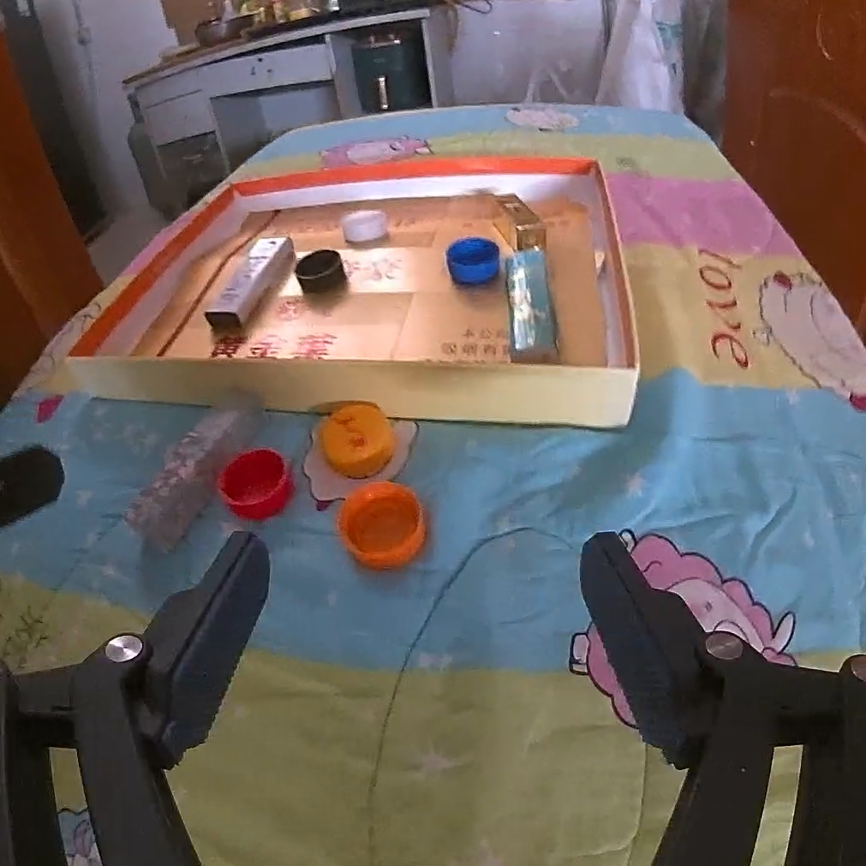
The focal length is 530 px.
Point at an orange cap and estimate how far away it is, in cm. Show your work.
Location: (384, 515)
Edges: (337, 525), (425, 525)
Size in the image = 425 - 337 = 88 px
Actual size ≈ 3.1 cm
Depth = focal length · actual size / size in the image = 530 · 3.1 / 88 = 18.7 cm
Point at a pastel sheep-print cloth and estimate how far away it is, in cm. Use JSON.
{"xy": [421, 747], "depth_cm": 13.2}
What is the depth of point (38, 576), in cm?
18.7
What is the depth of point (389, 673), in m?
0.15
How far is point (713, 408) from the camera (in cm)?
21.0
